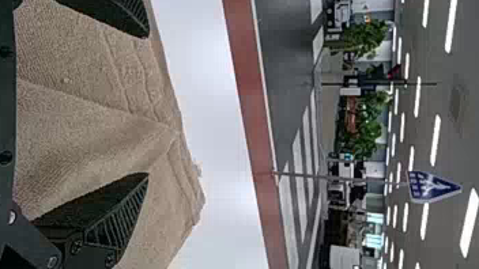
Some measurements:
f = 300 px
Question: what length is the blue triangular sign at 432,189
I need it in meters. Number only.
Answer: 0.50

